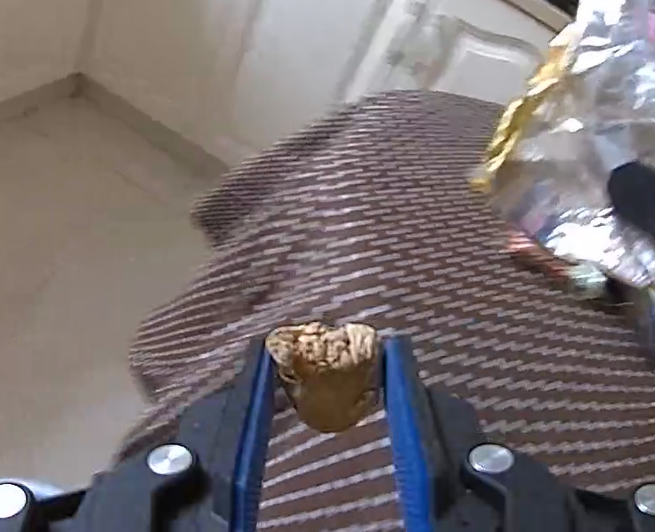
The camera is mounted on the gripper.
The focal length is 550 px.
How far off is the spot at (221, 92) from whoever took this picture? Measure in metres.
It's roughly 1.247m from the lens.
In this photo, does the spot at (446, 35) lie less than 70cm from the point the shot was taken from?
No
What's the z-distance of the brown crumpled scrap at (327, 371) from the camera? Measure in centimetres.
It's 12.0cm away.
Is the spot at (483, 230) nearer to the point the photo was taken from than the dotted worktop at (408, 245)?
No
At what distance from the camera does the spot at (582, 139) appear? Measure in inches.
I'd estimate 6.7in.
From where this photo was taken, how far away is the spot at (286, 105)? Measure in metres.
Around 1.199m.
